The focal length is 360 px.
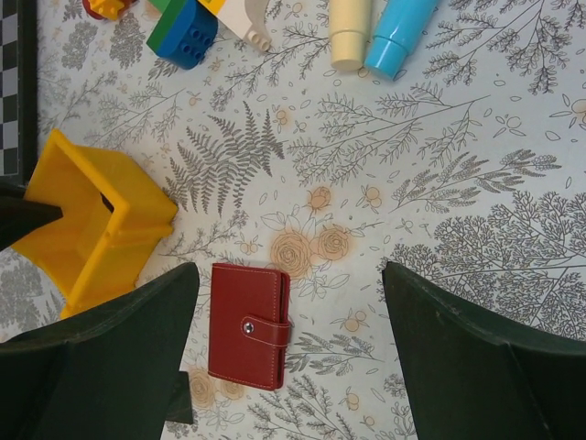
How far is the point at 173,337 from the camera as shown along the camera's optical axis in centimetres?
11.9

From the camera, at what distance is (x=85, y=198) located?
0.403 meters

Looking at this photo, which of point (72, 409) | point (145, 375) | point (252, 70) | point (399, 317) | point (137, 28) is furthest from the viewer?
point (137, 28)

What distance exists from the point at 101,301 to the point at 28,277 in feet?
0.737

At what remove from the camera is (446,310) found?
93 millimetres

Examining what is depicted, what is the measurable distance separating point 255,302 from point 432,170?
180mm

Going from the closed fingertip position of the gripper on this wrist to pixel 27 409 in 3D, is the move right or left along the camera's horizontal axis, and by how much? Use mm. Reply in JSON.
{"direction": "left", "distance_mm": 42}

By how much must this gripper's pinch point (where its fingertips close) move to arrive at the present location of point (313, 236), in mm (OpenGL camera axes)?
(19, 8, -157)

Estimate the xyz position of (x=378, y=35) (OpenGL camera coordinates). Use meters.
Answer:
(0.060, 0.133, -0.252)

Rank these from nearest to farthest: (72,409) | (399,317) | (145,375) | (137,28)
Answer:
1. (72,409)
2. (145,375)
3. (399,317)
4. (137,28)

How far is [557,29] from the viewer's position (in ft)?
0.752

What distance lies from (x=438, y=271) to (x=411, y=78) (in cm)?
14.6

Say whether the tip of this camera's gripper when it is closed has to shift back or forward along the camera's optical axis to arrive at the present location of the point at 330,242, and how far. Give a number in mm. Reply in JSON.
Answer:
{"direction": "forward", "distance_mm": 150}

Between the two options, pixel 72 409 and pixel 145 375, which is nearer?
pixel 72 409

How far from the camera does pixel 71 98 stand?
456mm

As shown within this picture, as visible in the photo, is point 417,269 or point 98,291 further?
point 98,291

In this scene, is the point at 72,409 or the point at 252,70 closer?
the point at 72,409

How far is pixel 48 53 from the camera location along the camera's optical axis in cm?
47.7

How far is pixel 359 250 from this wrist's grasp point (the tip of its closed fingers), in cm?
14.9

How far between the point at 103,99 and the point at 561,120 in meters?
0.457

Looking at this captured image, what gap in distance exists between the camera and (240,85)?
1.114 feet

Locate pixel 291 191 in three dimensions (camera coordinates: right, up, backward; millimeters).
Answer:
(-2, 28, -315)

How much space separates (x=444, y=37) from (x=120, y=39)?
35.8cm

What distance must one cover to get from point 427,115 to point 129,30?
0.351 m

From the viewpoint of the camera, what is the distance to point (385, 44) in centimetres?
25.1

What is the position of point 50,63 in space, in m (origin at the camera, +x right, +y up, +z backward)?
(-0.325, 0.214, -0.475)

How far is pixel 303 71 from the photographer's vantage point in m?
0.310
